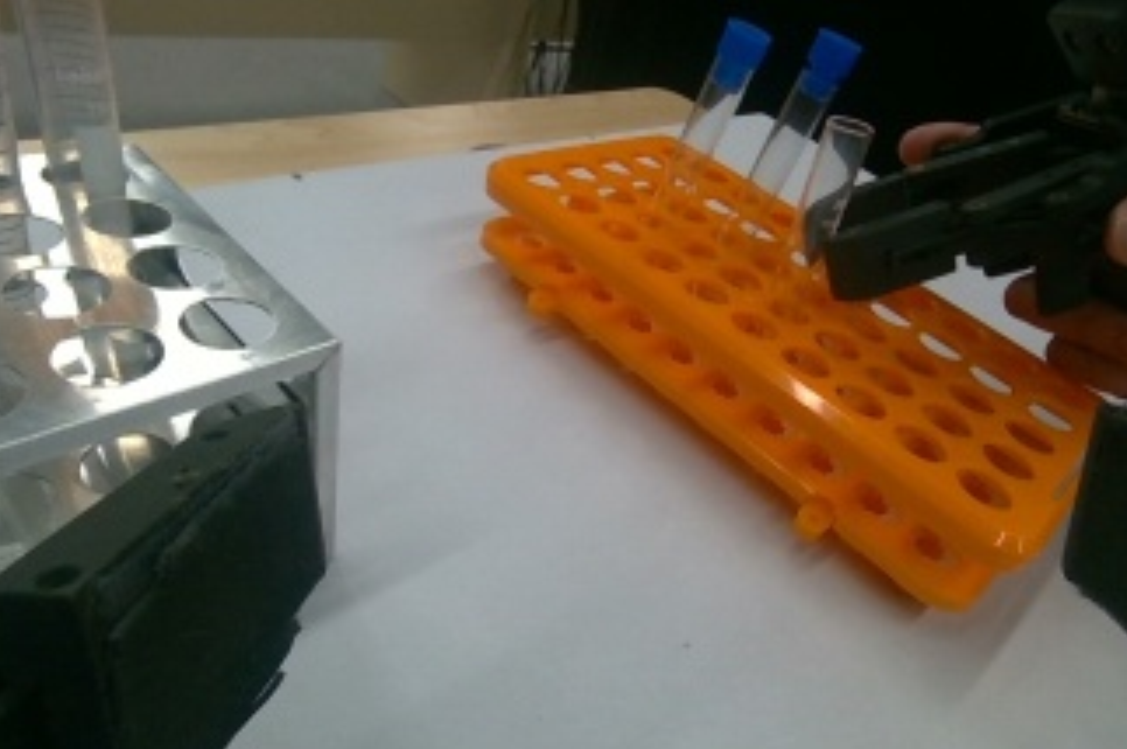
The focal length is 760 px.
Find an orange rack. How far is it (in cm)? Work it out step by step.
Location: (887, 407)
Edge pixels: (488, 185), (1054, 527)
Apparent size = sqrt((1054 - 488)^2 + (527 - 185)^2) = 661 px
Real size: about 23.6 cm
Depth = focal length * real size / apparent size = 760 * 23.6 / 661 = 27.1 cm
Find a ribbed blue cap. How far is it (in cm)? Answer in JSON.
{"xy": [743, 40], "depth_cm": 25.8}
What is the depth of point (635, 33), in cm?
139.8
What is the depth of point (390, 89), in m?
2.191
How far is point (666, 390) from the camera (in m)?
0.281
